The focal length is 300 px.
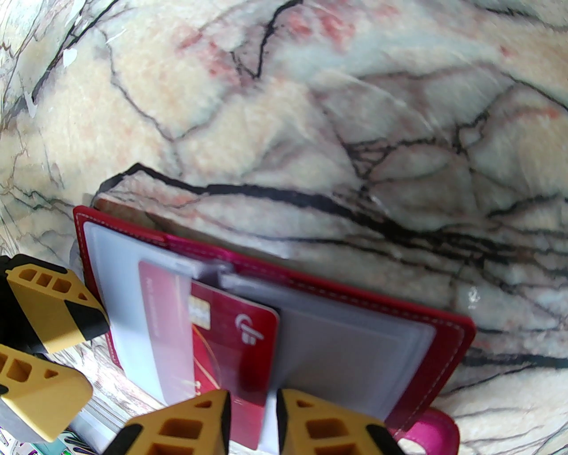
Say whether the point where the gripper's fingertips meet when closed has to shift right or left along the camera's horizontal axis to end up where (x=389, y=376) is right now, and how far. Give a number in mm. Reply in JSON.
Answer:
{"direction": "right", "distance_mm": 37}

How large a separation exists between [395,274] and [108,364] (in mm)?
189

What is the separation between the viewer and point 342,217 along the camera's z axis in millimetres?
74

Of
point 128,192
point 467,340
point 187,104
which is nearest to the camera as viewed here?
point 467,340

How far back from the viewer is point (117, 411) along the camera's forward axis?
0.693 feet

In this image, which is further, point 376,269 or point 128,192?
point 128,192

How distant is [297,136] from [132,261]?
2.90 inches

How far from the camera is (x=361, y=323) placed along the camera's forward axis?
0.073 m

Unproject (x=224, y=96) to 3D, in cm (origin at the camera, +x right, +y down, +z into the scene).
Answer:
(-0.9, -3.7, 7.7)

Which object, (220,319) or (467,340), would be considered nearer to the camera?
(467,340)

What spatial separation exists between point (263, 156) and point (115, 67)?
0.233 ft

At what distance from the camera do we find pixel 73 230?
0.441 ft

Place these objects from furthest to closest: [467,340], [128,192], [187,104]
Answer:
[128,192] → [187,104] → [467,340]

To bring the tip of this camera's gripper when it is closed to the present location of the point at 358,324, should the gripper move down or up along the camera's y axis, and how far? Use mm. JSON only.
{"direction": "up", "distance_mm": 24}

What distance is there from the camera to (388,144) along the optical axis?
0.206ft

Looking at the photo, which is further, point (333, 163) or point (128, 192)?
point (128, 192)

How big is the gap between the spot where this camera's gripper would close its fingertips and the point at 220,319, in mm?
25

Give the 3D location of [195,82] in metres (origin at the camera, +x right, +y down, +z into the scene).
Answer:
(-0.018, -0.044, 0.079)

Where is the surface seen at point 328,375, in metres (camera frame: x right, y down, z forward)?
(0.022, 0.045, 0.082)

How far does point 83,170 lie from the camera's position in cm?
11.6

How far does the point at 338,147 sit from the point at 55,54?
0.151 metres

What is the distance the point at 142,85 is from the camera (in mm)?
88

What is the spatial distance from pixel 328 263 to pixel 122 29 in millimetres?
112

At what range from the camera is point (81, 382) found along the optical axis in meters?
0.089

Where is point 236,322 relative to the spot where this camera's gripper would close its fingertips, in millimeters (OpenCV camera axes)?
(-8, -21, -1)

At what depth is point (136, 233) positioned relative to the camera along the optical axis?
3.96 inches

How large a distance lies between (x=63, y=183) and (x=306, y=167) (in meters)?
0.124
